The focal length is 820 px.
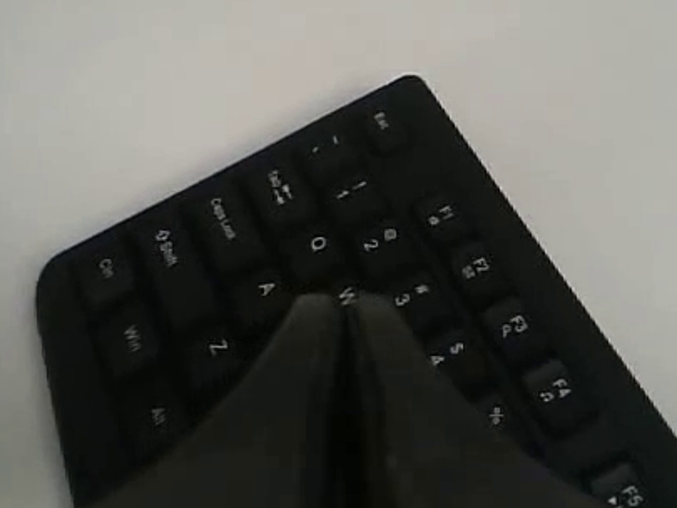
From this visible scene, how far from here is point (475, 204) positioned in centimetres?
24.5

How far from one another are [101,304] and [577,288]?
141 millimetres

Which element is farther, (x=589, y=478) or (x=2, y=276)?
(x=2, y=276)

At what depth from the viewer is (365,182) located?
0.826 feet

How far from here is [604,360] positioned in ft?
0.724

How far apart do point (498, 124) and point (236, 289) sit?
0.102 metres

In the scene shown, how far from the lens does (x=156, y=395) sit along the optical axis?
0.234 m

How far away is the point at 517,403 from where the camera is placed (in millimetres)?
218

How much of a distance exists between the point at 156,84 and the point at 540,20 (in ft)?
0.456

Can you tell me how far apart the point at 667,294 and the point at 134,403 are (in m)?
0.153

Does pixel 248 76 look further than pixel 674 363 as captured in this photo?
Yes

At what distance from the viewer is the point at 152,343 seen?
0.793 ft

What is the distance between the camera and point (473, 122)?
0.888ft

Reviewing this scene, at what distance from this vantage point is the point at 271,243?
0.248 meters

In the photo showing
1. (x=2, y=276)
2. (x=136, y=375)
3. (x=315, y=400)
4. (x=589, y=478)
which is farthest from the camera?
(x=2, y=276)

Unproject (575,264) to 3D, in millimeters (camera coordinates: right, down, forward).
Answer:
(70, 3, 247)

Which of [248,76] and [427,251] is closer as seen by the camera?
[427,251]

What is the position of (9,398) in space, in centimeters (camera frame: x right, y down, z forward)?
(-9.9, 4.3, 25.4)

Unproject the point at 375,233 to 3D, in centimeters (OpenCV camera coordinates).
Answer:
(1.1, -0.6, 24.3)

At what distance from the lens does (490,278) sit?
233 millimetres

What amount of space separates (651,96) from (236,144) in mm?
138

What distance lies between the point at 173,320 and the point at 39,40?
0.454 feet

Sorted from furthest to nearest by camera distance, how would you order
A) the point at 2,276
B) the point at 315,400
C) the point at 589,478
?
the point at 2,276 → the point at 589,478 → the point at 315,400
